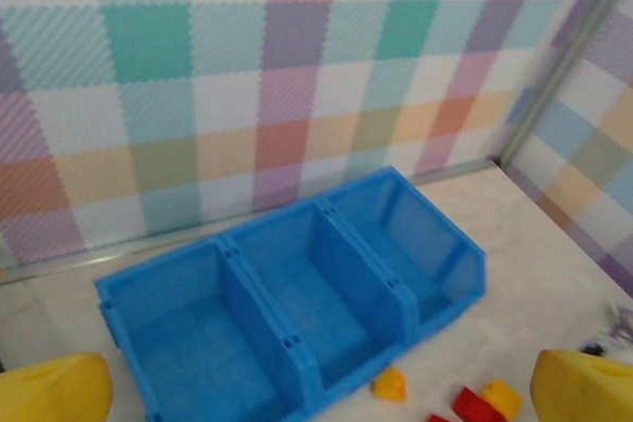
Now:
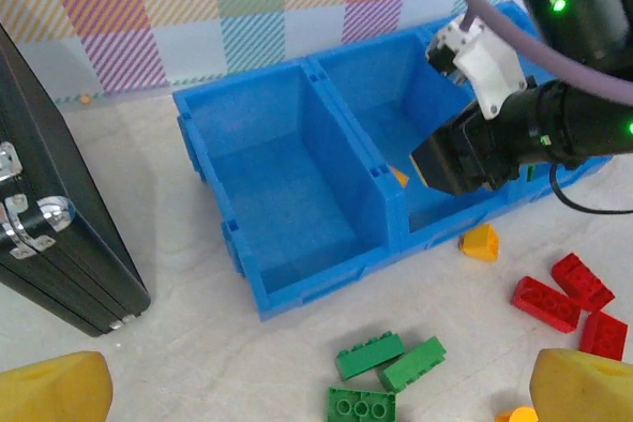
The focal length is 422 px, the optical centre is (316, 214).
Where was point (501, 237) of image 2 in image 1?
[407, 376]
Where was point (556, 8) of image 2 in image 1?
moved
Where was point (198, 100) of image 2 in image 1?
[118, 285]
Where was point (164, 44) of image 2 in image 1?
[83, 218]
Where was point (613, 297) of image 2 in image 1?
[506, 421]
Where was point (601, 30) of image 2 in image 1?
moved
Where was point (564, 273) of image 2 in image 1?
[463, 407]
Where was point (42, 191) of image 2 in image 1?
out of view
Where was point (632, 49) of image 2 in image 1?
moved
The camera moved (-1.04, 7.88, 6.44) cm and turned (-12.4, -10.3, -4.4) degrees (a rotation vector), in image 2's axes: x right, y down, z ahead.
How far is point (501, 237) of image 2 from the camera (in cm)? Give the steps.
Match in image 1: (407, 376)
Lens distortion: small
With the camera's turn undone = (407, 376) rotated by (12.4, 10.3, 4.4) degrees = (473, 293)
Parallax in y = 293 - 237 = 56 px
Pixels from centre = 293 - 214 = 79 px
Depth = (focal length * move down - pixels from centre * move ahead) / parallax = (422 * 7.88 - 79 * 6.44) / 56 = (3325.36 - 508.76) / 56 = 2816.6 / 56 = 50.3 cm
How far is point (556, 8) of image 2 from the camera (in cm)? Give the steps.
Match in image 1: it moved, so can't triangulate
Estimated depth ≈ 23.0 cm
